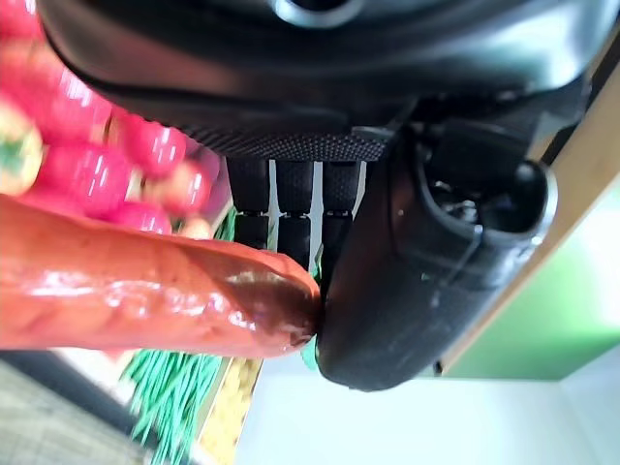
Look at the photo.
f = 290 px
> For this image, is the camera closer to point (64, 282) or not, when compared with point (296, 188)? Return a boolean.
True
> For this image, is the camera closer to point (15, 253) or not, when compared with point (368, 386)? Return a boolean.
True
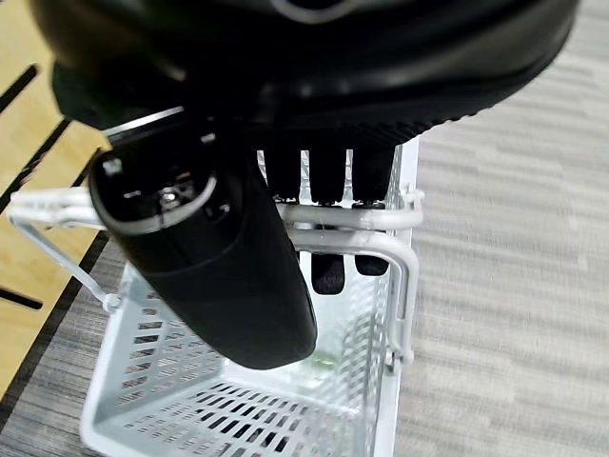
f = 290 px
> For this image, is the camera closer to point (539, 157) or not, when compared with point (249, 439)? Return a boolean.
False
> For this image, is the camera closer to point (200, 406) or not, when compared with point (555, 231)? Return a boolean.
True
